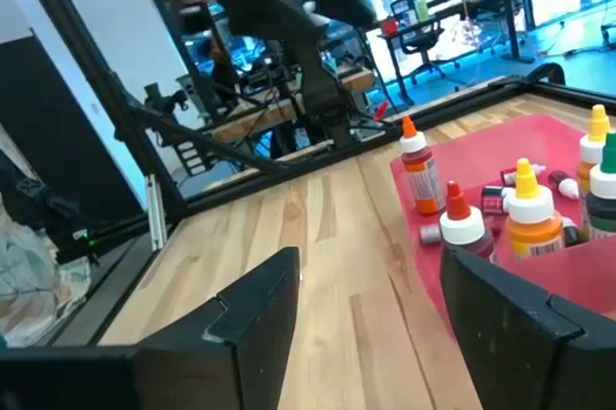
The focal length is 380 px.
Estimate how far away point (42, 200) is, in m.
0.75
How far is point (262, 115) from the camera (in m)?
1.58
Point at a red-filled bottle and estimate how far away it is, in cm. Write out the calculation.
Position in the image: (417, 158)
Opposite edges: (405, 115), (434, 212)
Size in pixels = sqrt((434 - 405)**2 + (212 - 115)**2) = 101 px
Physical size ~ 11.8 cm
Depth = focal length * physical size / size in pixels = 380 * 11.8 / 101 = 44.4 cm
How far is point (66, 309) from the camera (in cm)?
284.1
